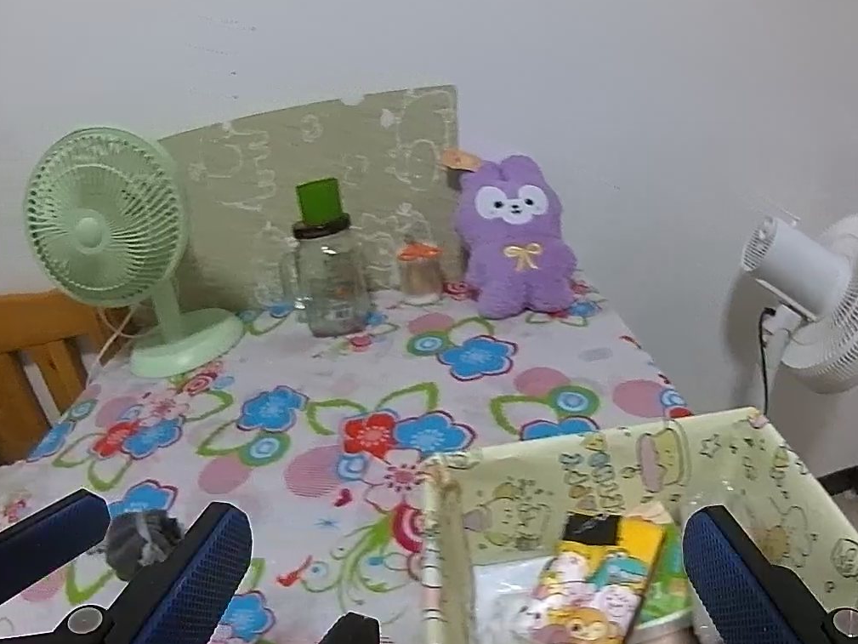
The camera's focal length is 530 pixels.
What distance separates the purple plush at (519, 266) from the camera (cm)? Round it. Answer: 61 centimeters.
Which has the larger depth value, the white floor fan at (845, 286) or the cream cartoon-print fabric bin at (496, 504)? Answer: The white floor fan.
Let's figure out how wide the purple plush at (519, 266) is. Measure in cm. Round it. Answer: 12 centimeters.
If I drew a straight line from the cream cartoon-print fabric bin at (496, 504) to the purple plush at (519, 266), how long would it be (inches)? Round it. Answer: 15 inches.
